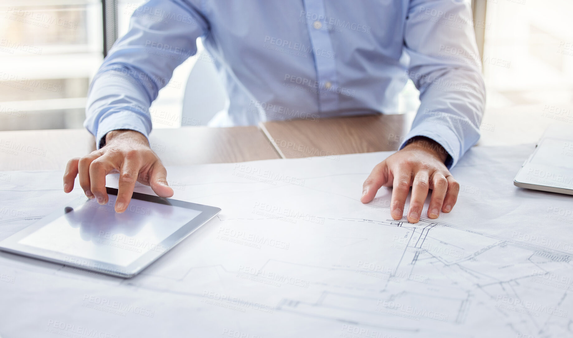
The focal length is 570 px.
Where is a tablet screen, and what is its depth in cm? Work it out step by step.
Pixel: (111, 231)
Edge pixels: (18, 241), (200, 212)
Apparent span = √((200 - 18)² + (241 - 212)²) = 184 px
True span ≈ 22.5 cm
Distance from the camera = focal length · true span / apparent span = 570 · 22.5 / 184 = 69.7 cm
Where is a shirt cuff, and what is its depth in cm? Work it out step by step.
Pixel: (439, 138)
Edge pixels: (412, 128), (461, 152)
Apparent span = √((461 - 412)² + (152 - 128)²) = 55 px
True span ≈ 8.6 cm
Distance from the camera = focal length · true span / apparent span = 570 · 8.6 / 55 = 89.1 cm
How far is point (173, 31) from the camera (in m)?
1.15
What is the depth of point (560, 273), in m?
0.62
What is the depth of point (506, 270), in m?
0.62
